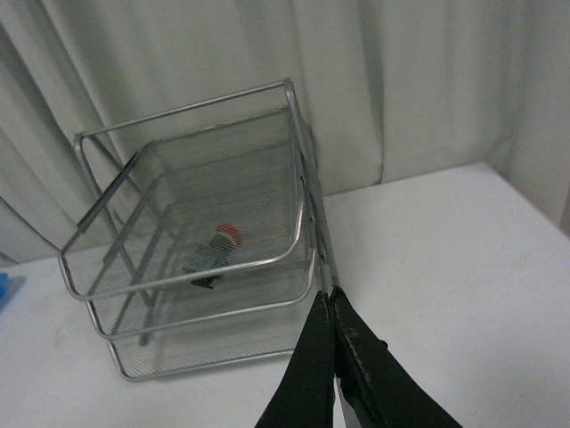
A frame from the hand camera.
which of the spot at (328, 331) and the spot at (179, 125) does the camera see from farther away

spot at (179, 125)

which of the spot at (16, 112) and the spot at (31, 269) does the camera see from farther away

spot at (31, 269)

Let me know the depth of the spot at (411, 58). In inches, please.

20.2

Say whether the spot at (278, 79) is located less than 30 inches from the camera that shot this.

Yes

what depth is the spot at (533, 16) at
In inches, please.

18.9

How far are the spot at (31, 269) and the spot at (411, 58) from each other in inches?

31.8

